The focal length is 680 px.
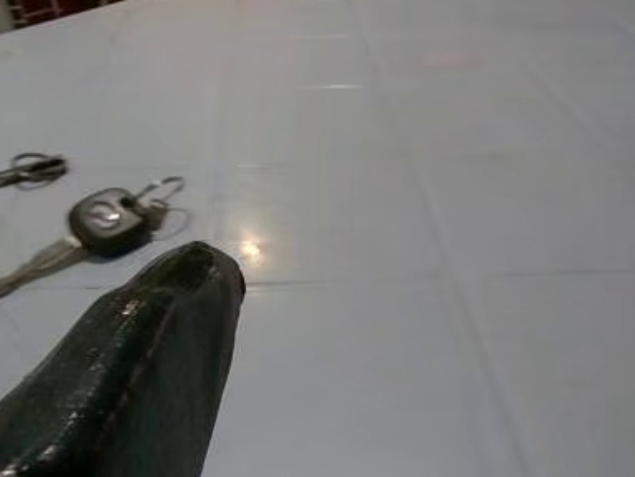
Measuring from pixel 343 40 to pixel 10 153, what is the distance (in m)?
0.272

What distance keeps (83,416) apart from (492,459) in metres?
0.175

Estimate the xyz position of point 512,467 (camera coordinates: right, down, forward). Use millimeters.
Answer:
(61, 72, 207)

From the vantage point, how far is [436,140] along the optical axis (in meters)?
0.403

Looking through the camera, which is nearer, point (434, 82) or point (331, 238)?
point (331, 238)

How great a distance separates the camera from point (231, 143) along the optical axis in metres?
0.422

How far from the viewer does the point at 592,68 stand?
0.476 meters

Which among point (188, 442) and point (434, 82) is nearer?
point (188, 442)

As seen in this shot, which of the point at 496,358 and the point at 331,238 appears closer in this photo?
the point at 496,358

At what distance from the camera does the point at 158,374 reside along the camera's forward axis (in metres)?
0.074

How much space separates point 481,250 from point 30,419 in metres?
0.261

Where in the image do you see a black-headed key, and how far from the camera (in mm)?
(95, 231), 327 mm

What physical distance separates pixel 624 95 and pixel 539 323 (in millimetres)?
246

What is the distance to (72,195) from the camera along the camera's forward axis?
385 mm

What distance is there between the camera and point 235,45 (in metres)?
0.579

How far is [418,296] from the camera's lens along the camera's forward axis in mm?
283

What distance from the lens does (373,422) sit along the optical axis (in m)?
0.230

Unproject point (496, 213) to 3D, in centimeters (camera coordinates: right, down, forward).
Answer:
(8.8, -1.2, 32.9)

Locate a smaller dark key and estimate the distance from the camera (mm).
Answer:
(20, 172), 407 mm
